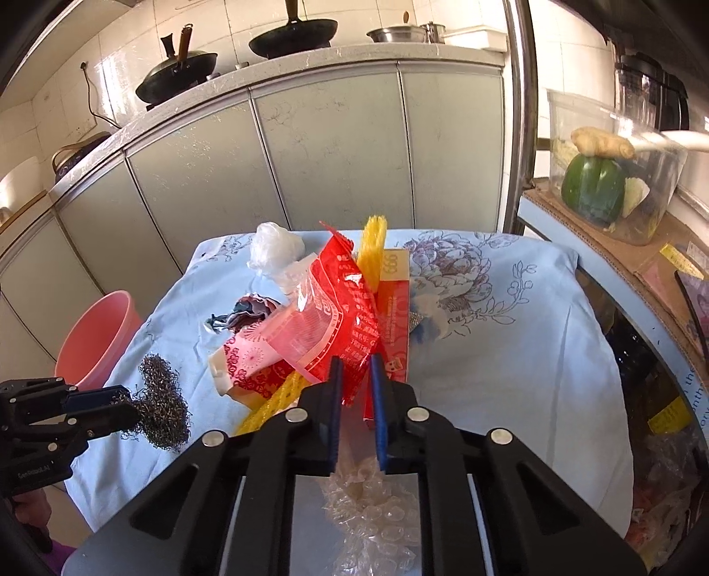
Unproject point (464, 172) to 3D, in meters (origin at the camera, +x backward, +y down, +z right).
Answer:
(-0.802, -0.404, 0.366)

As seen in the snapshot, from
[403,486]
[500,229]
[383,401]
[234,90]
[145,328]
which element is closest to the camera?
[383,401]

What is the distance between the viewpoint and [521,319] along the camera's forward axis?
0.215 metres

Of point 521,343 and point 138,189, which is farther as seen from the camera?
point 138,189

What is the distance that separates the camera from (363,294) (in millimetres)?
136

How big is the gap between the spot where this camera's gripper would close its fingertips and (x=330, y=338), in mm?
21

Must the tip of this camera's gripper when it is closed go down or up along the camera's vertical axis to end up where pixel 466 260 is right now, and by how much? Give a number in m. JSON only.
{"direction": "up", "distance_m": 0.071}

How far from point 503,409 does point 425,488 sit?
0.149 metres

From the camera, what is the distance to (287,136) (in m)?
0.613

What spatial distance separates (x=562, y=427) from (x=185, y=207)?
0.883 meters

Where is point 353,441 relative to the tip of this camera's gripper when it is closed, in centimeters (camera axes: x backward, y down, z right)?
(-3.5, 6.4, -0.3)

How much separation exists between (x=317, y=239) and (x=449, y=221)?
726 millimetres

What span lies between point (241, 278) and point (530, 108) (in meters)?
0.449

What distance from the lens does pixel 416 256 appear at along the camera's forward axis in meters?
0.293

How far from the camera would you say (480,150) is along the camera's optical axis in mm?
758

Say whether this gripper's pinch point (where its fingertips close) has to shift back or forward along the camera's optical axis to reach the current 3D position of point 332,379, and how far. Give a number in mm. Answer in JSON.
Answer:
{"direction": "back", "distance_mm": 27}

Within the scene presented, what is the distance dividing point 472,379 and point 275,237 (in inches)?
9.51

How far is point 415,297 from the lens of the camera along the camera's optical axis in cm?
25.7

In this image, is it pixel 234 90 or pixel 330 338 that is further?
pixel 234 90

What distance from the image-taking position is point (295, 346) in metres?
0.145

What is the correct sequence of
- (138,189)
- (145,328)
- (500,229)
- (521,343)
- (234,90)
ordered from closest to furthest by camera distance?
(521,343)
(145,328)
(234,90)
(138,189)
(500,229)

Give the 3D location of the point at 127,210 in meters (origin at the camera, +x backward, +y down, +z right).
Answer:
(-0.575, -0.247, -0.680)

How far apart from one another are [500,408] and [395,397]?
12.6 centimetres

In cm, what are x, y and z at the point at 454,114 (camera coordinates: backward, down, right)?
(-66.1, -54.3, 30.0)

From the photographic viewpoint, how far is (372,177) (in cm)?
75.0

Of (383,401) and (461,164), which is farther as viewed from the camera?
(461,164)

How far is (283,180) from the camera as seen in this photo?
2.259 ft
